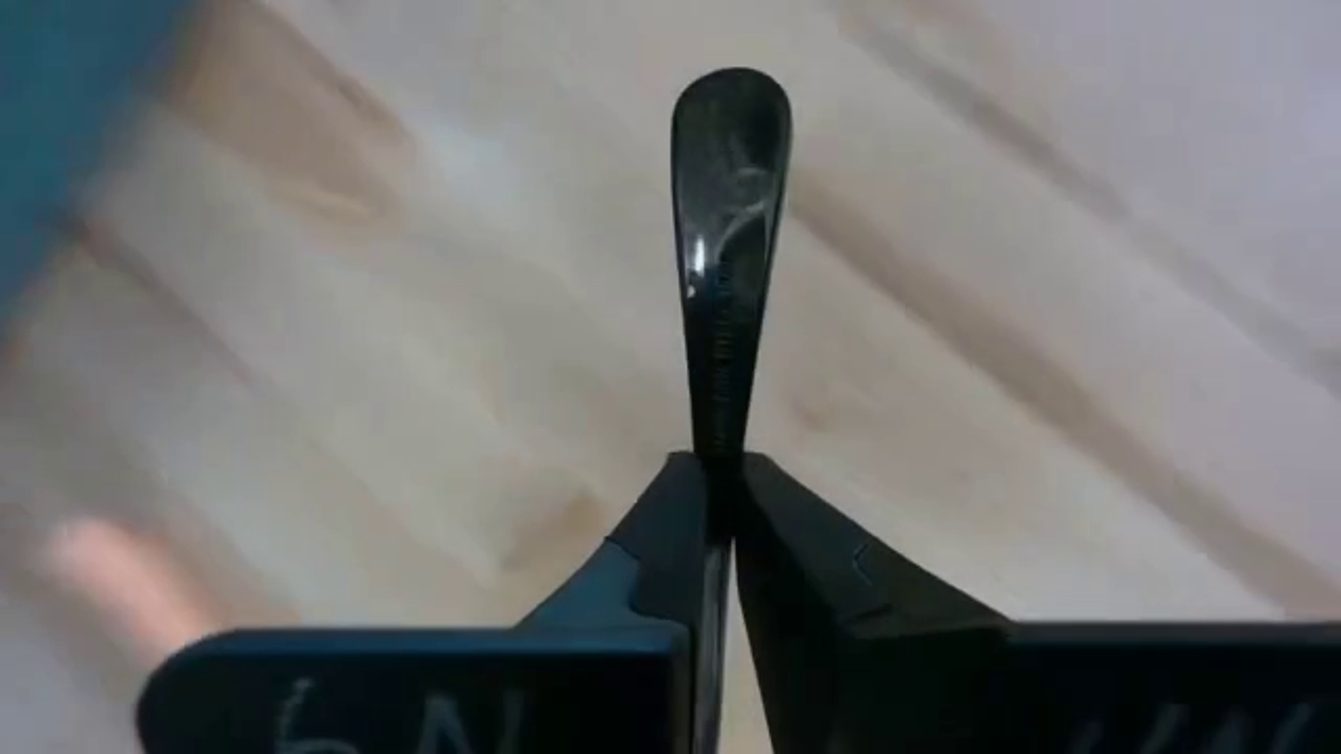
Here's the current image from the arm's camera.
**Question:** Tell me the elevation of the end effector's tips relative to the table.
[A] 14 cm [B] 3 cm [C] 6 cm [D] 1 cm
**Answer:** [C]

